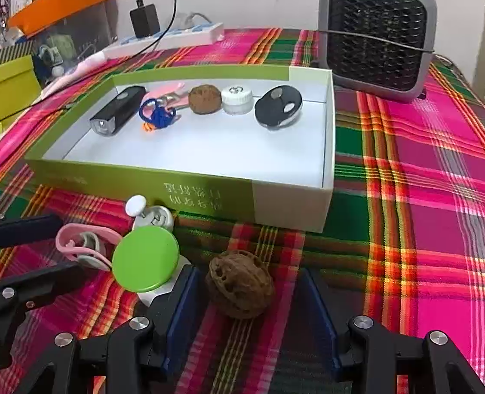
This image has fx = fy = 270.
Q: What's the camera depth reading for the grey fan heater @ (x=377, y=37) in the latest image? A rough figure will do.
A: 19 centimeters
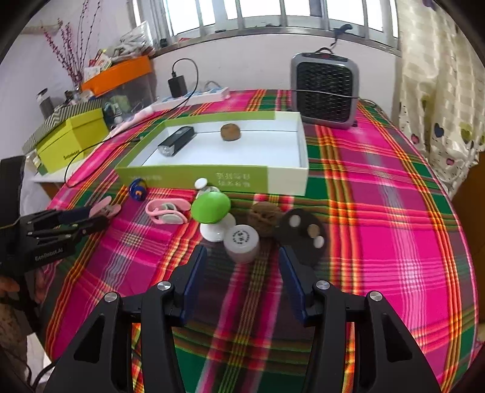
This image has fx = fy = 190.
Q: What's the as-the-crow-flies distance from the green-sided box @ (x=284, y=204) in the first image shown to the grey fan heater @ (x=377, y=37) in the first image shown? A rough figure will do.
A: 19 centimeters
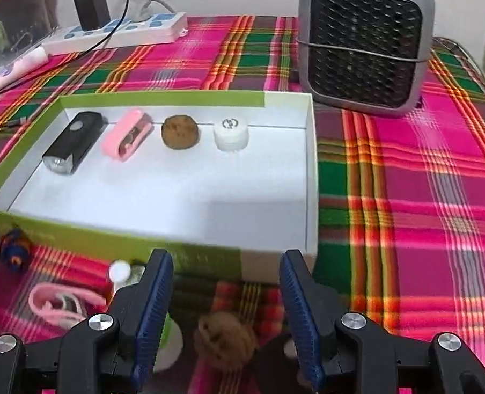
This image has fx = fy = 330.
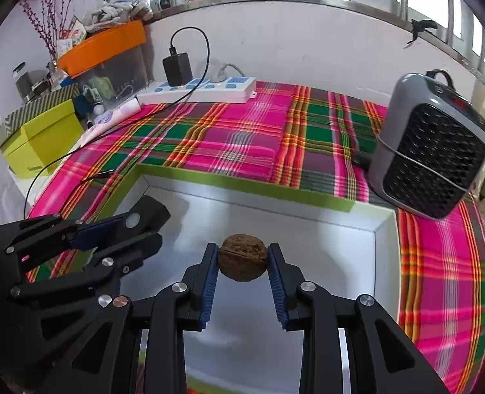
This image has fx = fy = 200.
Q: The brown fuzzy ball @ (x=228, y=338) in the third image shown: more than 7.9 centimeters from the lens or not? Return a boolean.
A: true
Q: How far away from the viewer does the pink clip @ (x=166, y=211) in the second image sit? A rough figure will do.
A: 17 centimeters
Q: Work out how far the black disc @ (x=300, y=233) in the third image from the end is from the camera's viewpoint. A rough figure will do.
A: 13 centimeters
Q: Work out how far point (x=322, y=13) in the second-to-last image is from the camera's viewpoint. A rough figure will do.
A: 23 centimeters
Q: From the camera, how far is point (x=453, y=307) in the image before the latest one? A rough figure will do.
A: 16 centimeters
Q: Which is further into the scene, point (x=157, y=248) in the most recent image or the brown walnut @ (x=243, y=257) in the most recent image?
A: point (x=157, y=248) in the most recent image
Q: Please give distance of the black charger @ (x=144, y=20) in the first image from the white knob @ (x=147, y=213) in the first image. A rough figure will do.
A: 45 centimeters
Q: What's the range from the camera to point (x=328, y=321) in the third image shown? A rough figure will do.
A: 8 centimeters
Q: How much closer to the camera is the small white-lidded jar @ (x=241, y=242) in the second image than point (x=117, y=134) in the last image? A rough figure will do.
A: 16 centimeters
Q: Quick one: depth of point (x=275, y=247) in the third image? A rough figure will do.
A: 20 centimeters
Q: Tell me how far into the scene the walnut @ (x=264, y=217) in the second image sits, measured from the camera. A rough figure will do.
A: 14 centimeters
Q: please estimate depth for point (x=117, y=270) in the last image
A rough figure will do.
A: 9 centimeters
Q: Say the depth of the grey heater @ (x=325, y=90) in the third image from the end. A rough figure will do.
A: 23 centimeters
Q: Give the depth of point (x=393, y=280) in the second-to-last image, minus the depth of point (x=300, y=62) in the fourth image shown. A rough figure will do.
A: -18 centimeters
